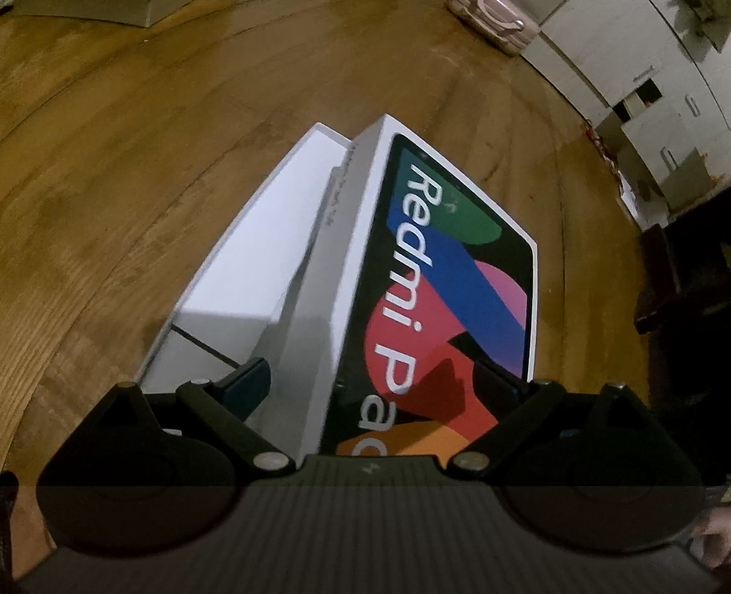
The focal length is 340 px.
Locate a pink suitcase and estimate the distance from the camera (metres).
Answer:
[489, 23], 0.642 metres

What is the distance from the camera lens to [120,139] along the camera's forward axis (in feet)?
0.604

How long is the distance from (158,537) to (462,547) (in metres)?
0.049

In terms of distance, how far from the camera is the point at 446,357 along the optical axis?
0.508ft

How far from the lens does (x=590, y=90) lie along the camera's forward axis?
78.7 centimetres

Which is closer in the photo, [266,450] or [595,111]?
[266,450]

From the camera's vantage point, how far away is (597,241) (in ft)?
1.612

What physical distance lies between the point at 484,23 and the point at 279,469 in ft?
3.423

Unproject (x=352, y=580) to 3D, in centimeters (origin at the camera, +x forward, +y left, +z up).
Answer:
(3.4, 0.2, -3.8)

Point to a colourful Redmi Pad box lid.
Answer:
[438, 292]

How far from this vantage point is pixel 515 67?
0.707m

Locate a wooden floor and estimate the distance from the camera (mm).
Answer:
(136, 182), 182 mm

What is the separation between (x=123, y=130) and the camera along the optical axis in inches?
7.35

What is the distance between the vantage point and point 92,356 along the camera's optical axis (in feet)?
0.460

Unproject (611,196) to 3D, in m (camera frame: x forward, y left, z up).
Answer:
(0.669, -0.637, 0.264)

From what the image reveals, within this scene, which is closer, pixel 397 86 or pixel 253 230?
pixel 253 230

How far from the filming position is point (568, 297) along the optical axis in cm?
36.7

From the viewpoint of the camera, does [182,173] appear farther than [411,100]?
No

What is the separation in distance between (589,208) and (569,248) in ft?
0.692

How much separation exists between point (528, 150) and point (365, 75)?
0.994ft
